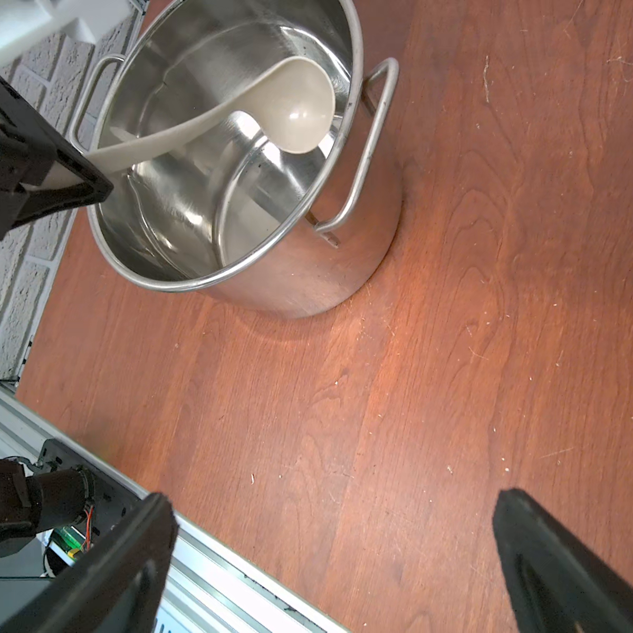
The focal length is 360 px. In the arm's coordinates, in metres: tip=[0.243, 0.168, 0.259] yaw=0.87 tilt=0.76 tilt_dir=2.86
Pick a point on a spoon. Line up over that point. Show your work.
Spoon: pixel (289, 97)
Where the gripper would land: (439, 433)
Error right in the image ≈ -0.094 m
Error up in the image ≈ 0.254 m
Image right, in the arm's axes = (cos(yaw), sin(yaw)) = (cos(0.87), sin(0.87)) = (0.645, 0.764)
Image up, in the arm's axes = (-sin(yaw), cos(yaw)) = (-0.764, 0.645)
Move = error right × image right + error up × image up = -0.094 × (0.645, 0.764) + 0.254 × (-0.764, 0.645) = (-0.255, 0.092) m
New position = tip + move = (0.243, 0.168) + (-0.255, 0.092) = (-0.012, 0.260) m
Length of the move = √((-0.255)² + 0.092²) = 0.271 m
Lined up before moving (within 0.02 m)? 0.271 ≥ 0.02, so no
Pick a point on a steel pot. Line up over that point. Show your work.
Steel pot: pixel (240, 220)
Where the gripper would land: (439, 433)
Error right in the image ≈ -0.232 m
Error up in the image ≈ 0.231 m
Image right, in the arm's axes = (cos(yaw), sin(yaw)) = (cos(0.87), sin(0.87)) = (0.645, 0.764)
Image up, in the arm's axes = (-sin(yaw), cos(yaw)) = (-0.764, 0.645)
Move = error right × image right + error up × image up = -0.232 × (0.645, 0.764) + 0.231 × (-0.764, 0.645) = (-0.326, -0.028) m
New position = tip + move = (0.243, 0.168) + (-0.326, -0.028) = (-0.083, 0.140) m
Length of the move = √((-0.326)² + (-0.028)²) = 0.327 m
Lined up before moving (within 0.02 m)? 0.327 ≥ 0.02, so no
